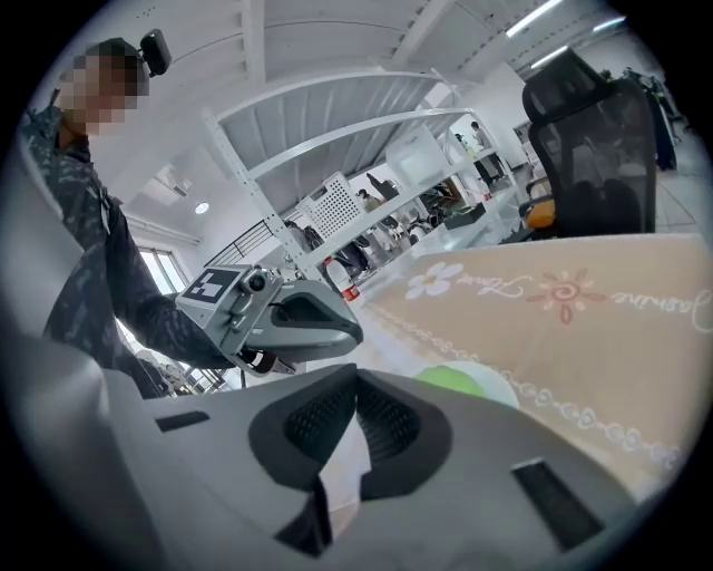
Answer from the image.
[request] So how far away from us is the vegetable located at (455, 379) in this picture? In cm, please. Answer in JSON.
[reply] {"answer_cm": 13.6}
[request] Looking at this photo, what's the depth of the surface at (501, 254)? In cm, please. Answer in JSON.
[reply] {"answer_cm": 32.1}
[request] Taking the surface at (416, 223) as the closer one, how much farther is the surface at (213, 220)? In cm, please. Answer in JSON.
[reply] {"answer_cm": 287.7}
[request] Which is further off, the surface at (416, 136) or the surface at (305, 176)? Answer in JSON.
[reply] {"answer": "surface at (305, 176)"}
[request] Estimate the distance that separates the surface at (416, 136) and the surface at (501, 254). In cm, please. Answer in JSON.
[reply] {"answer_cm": 74.4}
